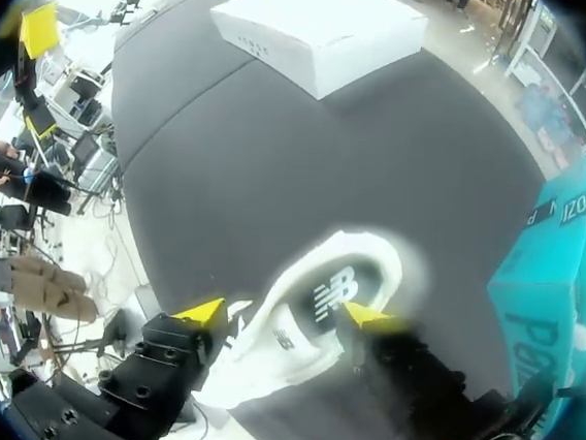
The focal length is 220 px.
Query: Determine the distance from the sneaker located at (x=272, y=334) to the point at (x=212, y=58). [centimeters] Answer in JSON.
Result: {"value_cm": 54.7}
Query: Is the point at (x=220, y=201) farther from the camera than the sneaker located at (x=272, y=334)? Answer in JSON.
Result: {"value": true}
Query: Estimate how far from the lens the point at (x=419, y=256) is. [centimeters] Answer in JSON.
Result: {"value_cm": 23.1}
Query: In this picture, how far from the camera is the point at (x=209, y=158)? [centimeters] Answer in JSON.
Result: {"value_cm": 31.0}
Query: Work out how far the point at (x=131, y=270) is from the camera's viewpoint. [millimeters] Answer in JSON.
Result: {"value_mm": 1184}
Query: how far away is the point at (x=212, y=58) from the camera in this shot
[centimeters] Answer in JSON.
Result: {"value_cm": 38.1}
